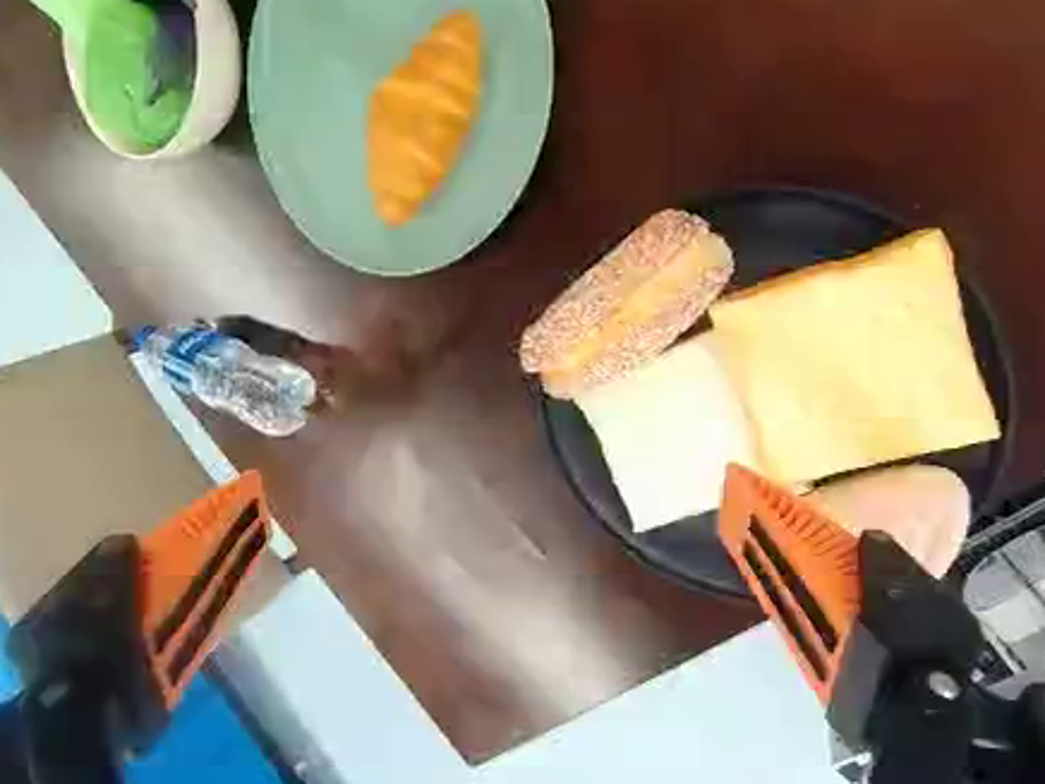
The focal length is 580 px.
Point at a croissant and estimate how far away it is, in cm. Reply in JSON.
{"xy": [425, 121], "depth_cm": 36.8}
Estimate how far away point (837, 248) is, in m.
0.315
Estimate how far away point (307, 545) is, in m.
0.563
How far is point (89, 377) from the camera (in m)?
0.840
